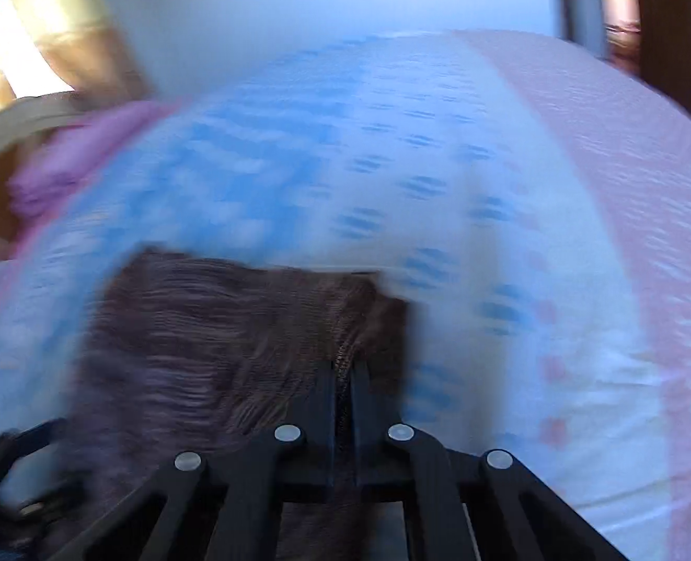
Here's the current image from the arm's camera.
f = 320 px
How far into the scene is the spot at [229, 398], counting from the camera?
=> It's about 5.4 in away.
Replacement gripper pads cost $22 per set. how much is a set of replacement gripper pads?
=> A set of replacement gripper pads costs $22.
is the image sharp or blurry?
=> It's blurry, with most of the scene looking smeared.
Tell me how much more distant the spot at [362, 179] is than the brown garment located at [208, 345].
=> Looks like 3.7 in.
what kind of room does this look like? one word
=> Bedroom
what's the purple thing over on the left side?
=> a bundle of purple fabric
